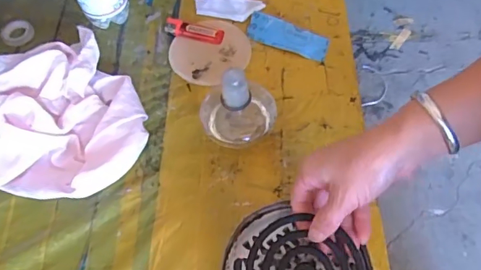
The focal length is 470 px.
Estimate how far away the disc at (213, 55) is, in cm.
62.5
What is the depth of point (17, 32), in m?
0.64
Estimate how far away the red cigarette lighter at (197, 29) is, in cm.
63.8
